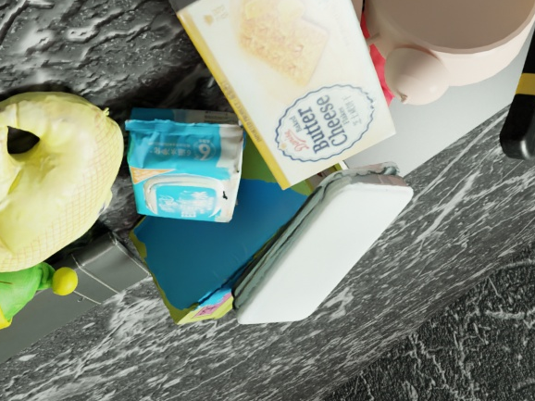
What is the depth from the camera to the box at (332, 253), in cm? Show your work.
Edge pixels: (386, 164), (245, 324)
Actual size across the view ~ 19.4 cm
Apparent size = sqrt((386 - 245)**2 + (324 - 164)**2) = 213 px
Focal length ~ 850 px
Depth = focal length * actual size / apparent size = 850 * 19.4 / 213 = 77.4 cm
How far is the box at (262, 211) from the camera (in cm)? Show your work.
Edge pixels: (161, 297), (320, 178)
Actual size across the view ~ 19.5 cm
Apparent size = sqrt((320 - 161)**2 + (297 - 178)**2) = 199 px
Depth = focal length * actual size / apparent size = 850 * 19.5 / 199 = 83.3 cm
